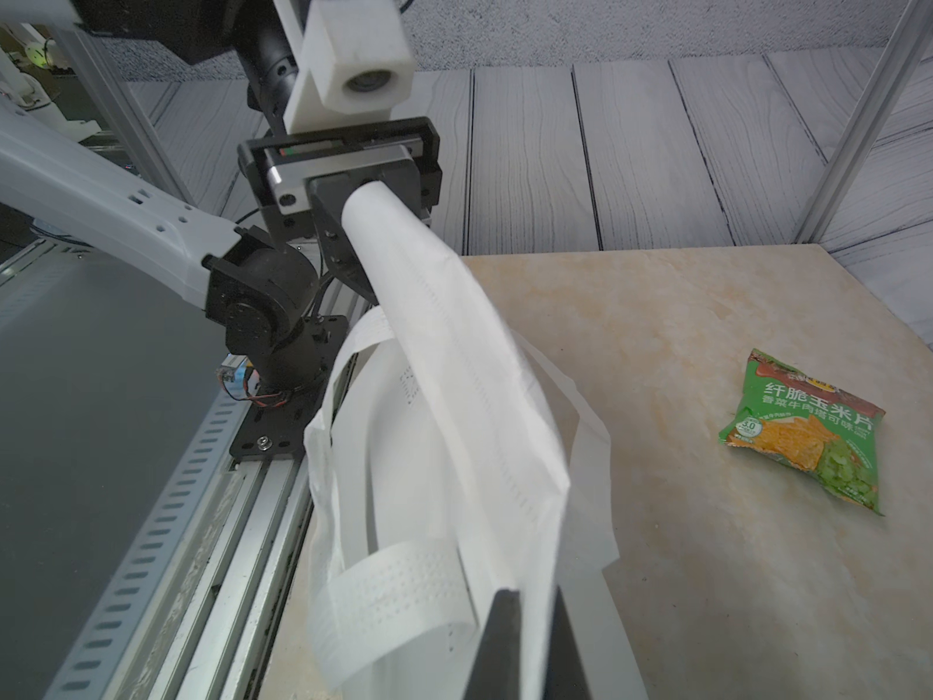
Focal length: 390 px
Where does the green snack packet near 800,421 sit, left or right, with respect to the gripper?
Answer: Right.
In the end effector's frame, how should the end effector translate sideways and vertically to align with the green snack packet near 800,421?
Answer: Right: 25.7 centimeters, then down: 10.6 centimeters.
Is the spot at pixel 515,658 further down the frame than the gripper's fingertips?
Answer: Yes.
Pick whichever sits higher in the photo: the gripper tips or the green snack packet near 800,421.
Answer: The green snack packet near 800,421.
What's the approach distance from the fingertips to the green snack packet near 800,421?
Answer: 23.8 centimeters.
